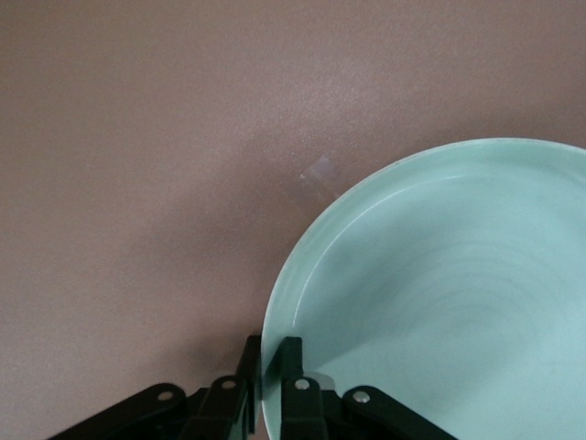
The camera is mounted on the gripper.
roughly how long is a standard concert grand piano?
About 2.7 m.
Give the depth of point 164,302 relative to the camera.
16.1 cm.
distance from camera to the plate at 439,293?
15.5 cm.
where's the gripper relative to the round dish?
The black gripper fingers are at the dish's rim, one on each side of its edge.
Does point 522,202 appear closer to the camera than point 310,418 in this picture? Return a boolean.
False
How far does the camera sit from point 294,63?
14.5 cm.
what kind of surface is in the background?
A plain pinkish-brown surface.
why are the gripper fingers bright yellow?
They're not, they're black.
